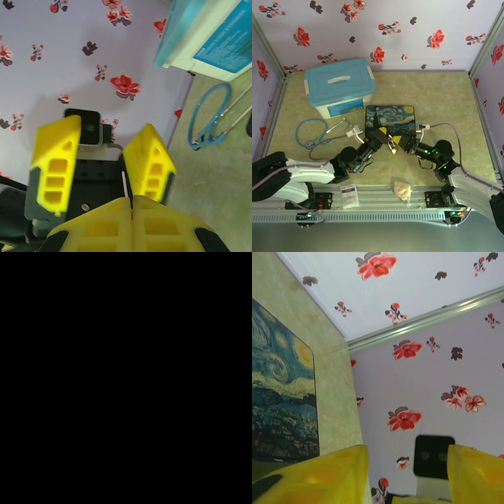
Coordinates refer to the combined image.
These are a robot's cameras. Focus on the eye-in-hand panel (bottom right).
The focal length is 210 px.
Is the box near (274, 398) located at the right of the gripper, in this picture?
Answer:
No.
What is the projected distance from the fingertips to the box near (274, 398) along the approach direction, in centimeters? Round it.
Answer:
About 10 centimeters along the axis.
